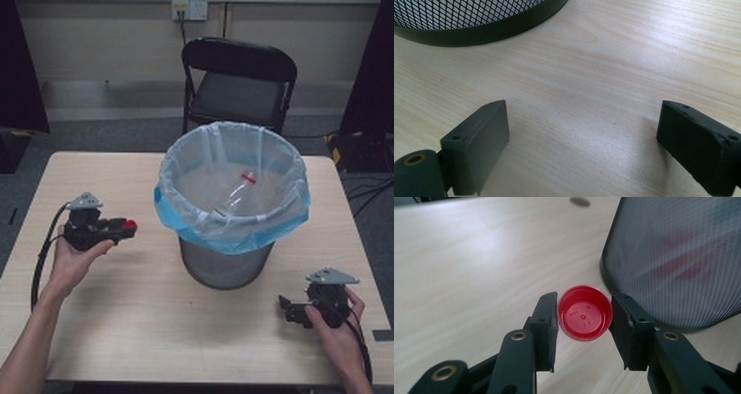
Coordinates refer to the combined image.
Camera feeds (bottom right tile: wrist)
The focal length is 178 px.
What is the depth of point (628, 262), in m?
0.200
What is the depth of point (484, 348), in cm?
16.5
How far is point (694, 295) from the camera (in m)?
0.170
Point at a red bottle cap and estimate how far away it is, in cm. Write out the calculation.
Location: (584, 313)
Edges: (585, 286), (585, 341)
Apparent span = 341 - 286 = 55 px
Actual span ≈ 2.9 cm
Distance from the camera = focal length · actual span / apparent span = 178 · 2.9 / 55 = 9.4 cm
